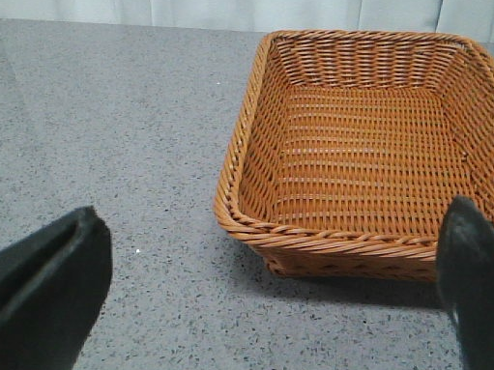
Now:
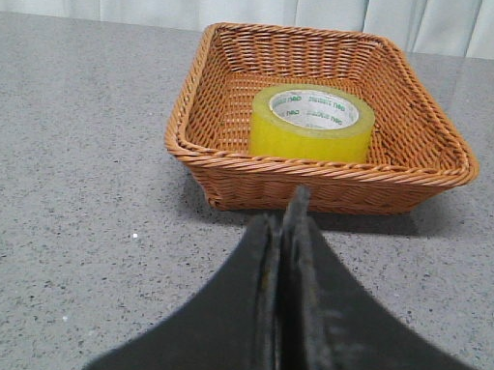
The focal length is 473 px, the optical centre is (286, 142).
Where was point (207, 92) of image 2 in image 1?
[263, 122]
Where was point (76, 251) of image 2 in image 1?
[121, 339]
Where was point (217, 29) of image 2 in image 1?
[273, 39]
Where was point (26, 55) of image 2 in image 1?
[77, 74]
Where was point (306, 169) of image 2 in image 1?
[386, 250]
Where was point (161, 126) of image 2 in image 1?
[215, 161]
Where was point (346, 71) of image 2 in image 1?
[422, 79]
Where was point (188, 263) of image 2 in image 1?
[245, 357]
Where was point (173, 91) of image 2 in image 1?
[228, 112]
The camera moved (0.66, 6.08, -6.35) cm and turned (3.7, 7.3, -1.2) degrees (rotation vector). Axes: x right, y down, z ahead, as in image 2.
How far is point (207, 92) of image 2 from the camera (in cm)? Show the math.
Same point in image 1: (263, 122)
Lens distortion: small
Without the rotation = (263, 122) rotated by (-3.7, -7.3, 1.2) degrees = (202, 151)
Shift in y = 151 - 92 = 59 px
Pixels from centre = 151 - 142 = 9 px
Depth = (focal length · move down - pixels from centre · move ahead) / shift = (473 · 6.08 - 9 · (-6.35)) / 59 = (2875.84 - (-57.15)) / 59 = 2932.99 / 59 = 49.7 cm
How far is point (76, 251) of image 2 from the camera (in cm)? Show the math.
Same point in image 1: (121, 339)
Lens distortion: small
Without the rotation = (121, 339) rotated by (-3.7, -7.3, 1.2) degrees = (39, 384)
Shift in y = 384 - 251 = 133 px
Pixels from centre = 384 - 142 = 242 px
Depth = (focal length · move down - pixels from centre · move ahead) / shift = (473 · 6.08 - 242 · (-6.35)) / 133 = (2875.84 - (-1536.7)) / 133 = 4412.54 / 133 = 33.2 cm
